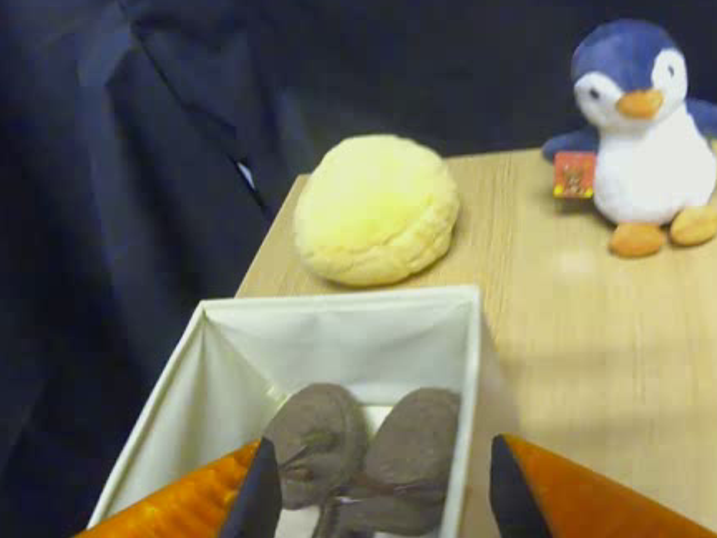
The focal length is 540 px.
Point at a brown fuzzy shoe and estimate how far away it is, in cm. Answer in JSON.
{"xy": [319, 427], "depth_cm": 34.2}
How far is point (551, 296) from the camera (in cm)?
46.0
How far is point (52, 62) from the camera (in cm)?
68.4
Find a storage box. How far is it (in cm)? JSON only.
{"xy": [400, 341], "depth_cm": 32.1}
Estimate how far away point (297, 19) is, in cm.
73.5
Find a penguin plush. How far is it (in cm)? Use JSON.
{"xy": [651, 128], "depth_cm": 40.7}
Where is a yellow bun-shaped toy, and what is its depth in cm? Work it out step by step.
Position in the image: (377, 208)
Edges: (294, 210), (458, 210)
Apparent size = 458 − 294 = 164 px
True size ≈ 15.1 cm
Distance from the camera = focal length × true size / apparent size = 540 × 15.1 / 164 = 49.7 cm
